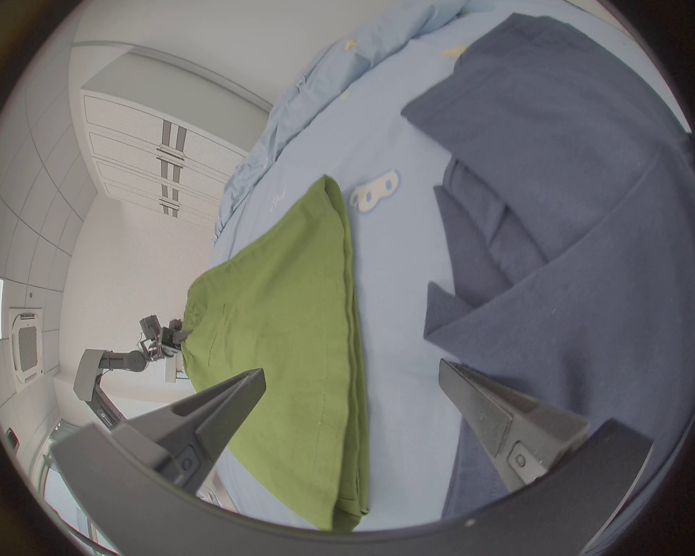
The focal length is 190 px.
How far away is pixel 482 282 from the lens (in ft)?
0.220

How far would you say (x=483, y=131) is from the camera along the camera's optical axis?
75 mm

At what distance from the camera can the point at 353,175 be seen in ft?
0.543

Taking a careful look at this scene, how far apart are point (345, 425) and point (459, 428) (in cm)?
6.3

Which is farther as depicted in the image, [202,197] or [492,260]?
[202,197]

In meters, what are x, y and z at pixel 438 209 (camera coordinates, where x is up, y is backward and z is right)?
(0.040, -0.098, 0.053)

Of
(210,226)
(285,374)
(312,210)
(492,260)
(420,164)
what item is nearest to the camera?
(492,260)

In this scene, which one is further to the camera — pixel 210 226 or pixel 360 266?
pixel 210 226

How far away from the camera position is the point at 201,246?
2.135 meters

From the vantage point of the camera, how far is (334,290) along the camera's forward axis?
132 mm

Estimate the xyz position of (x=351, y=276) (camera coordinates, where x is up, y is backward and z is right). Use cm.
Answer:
(0.1, -12.8, 0.3)

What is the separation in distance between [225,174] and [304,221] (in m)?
1.552

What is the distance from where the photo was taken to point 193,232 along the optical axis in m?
1.987

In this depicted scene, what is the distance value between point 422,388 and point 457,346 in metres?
0.030

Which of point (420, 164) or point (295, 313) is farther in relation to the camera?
point (295, 313)

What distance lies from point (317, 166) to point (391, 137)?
0.121 m

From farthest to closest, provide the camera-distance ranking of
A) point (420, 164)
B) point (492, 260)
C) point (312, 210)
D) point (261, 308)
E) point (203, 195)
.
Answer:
point (203, 195) > point (261, 308) > point (312, 210) > point (420, 164) > point (492, 260)

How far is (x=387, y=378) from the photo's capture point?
9.5cm

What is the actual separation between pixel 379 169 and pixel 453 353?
0.472 feet

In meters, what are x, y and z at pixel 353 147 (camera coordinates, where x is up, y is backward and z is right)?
(0.145, -0.181, 0.008)

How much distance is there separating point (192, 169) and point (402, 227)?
1764 mm

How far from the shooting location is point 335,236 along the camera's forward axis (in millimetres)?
145

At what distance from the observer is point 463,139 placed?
0.279ft
